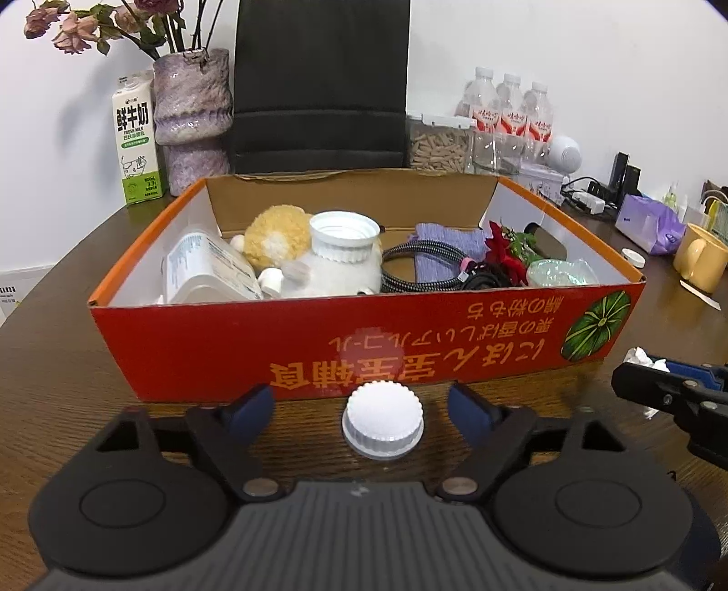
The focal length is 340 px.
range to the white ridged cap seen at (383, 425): 15.3cm
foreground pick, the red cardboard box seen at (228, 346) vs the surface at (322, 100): the red cardboard box seen at (228, 346)
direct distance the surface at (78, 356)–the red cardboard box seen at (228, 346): 16.5cm
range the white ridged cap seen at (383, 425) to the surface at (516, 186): 29.5cm
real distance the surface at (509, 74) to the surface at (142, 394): 70.1cm
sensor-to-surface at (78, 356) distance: 19.2cm
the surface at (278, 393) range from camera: 17.2cm
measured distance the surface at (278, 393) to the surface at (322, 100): 42.7cm
